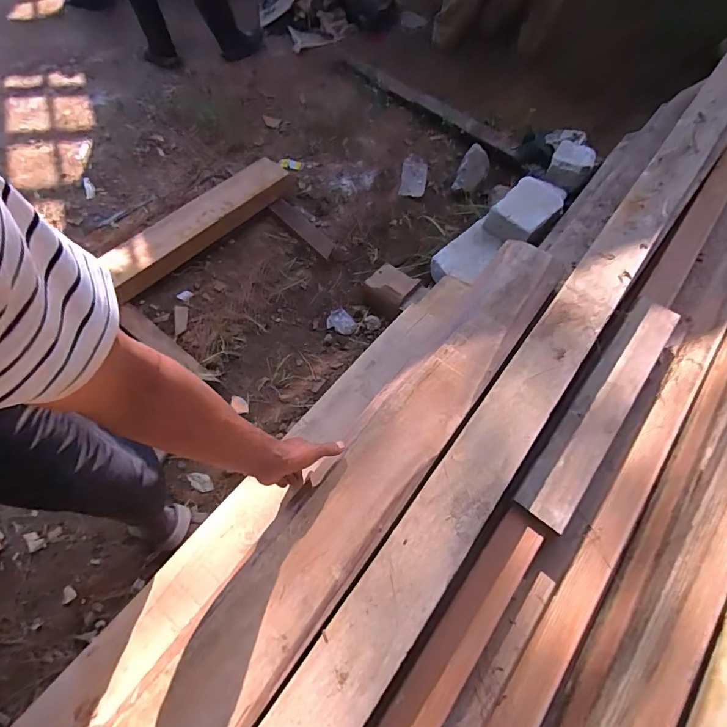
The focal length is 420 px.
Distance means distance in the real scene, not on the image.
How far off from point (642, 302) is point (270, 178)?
1.179 metres

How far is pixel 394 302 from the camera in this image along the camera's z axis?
128.4 cm

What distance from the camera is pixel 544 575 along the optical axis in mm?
700

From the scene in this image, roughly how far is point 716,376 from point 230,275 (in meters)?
1.324

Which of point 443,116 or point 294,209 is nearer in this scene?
point 294,209

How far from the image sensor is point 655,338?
85.2cm

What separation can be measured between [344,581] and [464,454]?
254 millimetres

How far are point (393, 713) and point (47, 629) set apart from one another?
804mm

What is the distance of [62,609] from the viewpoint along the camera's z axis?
0.926 metres

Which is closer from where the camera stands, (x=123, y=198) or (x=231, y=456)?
(x=231, y=456)

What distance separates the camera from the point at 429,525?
602mm

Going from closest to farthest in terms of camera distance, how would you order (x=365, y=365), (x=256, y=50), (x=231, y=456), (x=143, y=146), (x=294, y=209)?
1. (x=231, y=456)
2. (x=365, y=365)
3. (x=294, y=209)
4. (x=143, y=146)
5. (x=256, y=50)

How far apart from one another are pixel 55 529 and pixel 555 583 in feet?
3.594

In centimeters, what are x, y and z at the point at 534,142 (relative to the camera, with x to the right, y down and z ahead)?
(62.8, -81.2, 154.5)

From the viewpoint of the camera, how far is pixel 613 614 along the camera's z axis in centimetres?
67.8

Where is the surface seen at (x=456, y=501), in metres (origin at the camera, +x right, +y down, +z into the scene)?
(0.136, 0.202, 0.616)

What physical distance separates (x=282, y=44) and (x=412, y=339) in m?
1.905

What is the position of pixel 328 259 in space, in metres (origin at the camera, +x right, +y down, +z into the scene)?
(-0.119, -0.354, 1.434)

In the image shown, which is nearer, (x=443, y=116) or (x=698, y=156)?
(x=698, y=156)

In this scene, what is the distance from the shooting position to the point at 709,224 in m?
1.048

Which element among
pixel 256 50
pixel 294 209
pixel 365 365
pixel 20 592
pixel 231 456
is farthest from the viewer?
pixel 256 50

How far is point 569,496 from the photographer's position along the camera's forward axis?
2.301 feet

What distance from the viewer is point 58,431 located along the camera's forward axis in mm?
514
